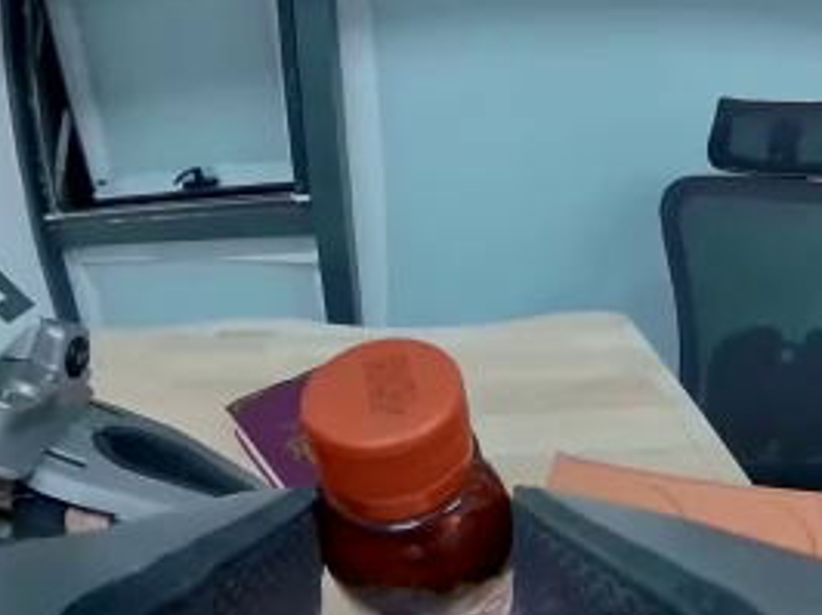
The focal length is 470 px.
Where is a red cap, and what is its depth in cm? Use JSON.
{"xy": [387, 421], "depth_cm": 8.9}
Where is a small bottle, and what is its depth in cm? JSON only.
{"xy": [415, 514], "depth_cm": 9.4}
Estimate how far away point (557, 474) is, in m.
0.358
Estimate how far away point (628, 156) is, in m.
1.066
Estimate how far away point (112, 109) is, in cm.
123.1
